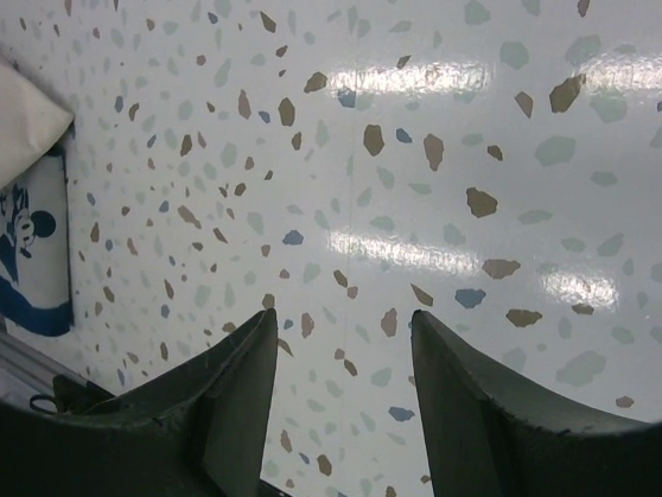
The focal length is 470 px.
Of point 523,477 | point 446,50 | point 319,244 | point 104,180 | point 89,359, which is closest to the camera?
point 523,477

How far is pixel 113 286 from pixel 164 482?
0.490m

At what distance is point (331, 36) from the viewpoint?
0.965 feet

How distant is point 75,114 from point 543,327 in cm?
47.0

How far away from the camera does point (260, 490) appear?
424 mm

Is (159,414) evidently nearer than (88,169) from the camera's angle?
Yes

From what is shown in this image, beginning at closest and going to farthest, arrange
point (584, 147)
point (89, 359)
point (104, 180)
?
point (584, 147) → point (104, 180) → point (89, 359)

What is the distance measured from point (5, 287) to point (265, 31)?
0.486 m

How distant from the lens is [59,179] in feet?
1.659

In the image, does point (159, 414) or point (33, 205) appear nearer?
point (159, 414)

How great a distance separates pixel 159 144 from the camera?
0.410 meters

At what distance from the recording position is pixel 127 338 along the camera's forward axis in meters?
0.507

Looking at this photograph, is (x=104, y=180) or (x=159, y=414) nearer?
(x=159, y=414)

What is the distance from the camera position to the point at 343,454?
358mm

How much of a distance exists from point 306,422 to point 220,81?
27.5 centimetres

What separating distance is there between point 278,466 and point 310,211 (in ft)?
0.766

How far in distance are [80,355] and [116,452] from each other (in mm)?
615

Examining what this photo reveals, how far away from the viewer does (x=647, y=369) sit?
0.745ft

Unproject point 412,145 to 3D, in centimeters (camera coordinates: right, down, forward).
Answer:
(4.8, -6.1, 27.7)

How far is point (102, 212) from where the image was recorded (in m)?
0.484

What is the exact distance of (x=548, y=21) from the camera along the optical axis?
225 mm

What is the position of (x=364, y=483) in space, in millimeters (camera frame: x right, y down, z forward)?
(26, 181, 352)

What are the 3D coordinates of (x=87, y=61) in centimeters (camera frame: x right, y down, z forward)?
(-22.8, -17.5, 44.7)
